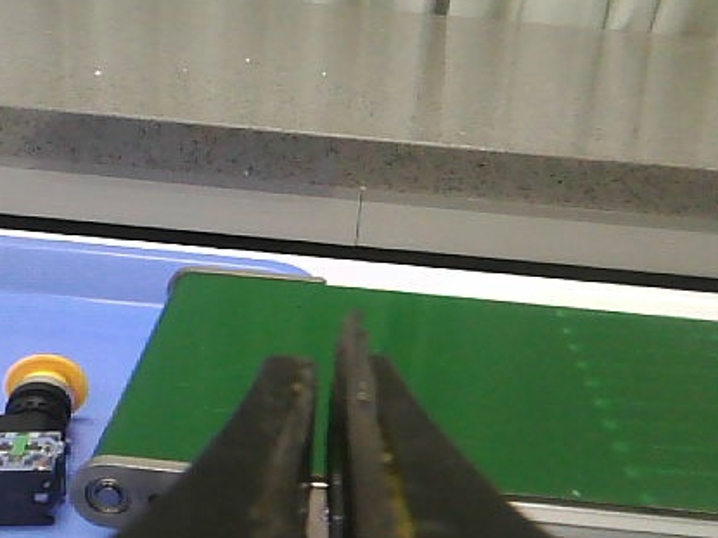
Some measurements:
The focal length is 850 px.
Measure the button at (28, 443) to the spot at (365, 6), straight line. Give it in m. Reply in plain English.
It comes to 0.890 meters.
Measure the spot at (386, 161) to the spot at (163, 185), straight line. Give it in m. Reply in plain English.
It comes to 0.165 meters.
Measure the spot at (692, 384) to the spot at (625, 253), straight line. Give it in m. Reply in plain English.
It comes to 0.256 meters.
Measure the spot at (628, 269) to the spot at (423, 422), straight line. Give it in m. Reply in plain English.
It comes to 0.578 meters.
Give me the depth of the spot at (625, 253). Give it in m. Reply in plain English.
The depth is 0.633 meters.
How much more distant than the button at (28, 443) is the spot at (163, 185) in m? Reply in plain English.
I'd say 0.255 meters.
